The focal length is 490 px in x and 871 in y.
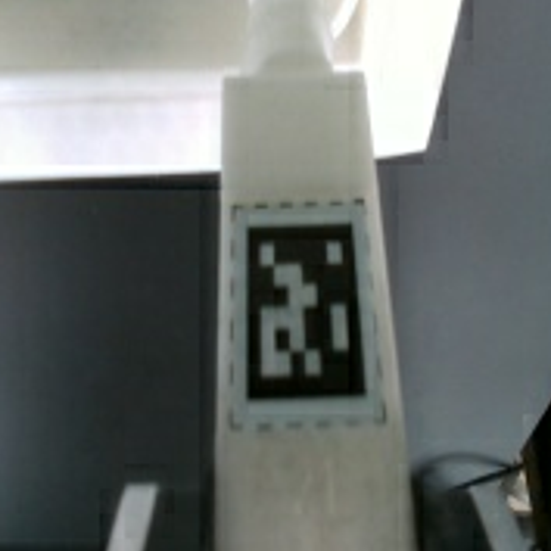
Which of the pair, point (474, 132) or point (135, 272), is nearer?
point (474, 132)

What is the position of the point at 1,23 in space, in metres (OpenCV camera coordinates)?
(-0.085, -0.044, 0.154)

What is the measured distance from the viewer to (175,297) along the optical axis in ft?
0.861

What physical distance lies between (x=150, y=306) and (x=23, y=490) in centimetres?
18.1

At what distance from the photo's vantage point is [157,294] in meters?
0.260

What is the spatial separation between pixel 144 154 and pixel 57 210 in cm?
8.1

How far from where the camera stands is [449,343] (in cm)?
29.8

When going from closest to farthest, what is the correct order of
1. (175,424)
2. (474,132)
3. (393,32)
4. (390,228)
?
(393,32)
(474,132)
(390,228)
(175,424)

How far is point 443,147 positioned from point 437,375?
124mm

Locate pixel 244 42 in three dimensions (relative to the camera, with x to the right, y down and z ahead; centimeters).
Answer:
(-1.0, -4.1, 15.4)

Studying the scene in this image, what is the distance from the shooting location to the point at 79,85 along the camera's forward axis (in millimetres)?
151

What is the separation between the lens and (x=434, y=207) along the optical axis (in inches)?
9.27

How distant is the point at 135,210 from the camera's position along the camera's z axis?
0.746ft

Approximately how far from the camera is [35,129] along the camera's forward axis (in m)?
0.159

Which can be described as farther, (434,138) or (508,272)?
(508,272)

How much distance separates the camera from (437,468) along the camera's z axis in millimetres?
392

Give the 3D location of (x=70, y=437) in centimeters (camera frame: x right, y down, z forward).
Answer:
(-13.8, 6.1, 33.4)

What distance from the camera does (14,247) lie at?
235mm

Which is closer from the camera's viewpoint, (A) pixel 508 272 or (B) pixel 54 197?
(B) pixel 54 197

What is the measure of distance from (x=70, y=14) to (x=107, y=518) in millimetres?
306

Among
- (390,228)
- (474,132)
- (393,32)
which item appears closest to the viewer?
(393,32)

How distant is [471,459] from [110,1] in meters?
0.335

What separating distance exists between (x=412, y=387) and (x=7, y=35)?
0.257 m
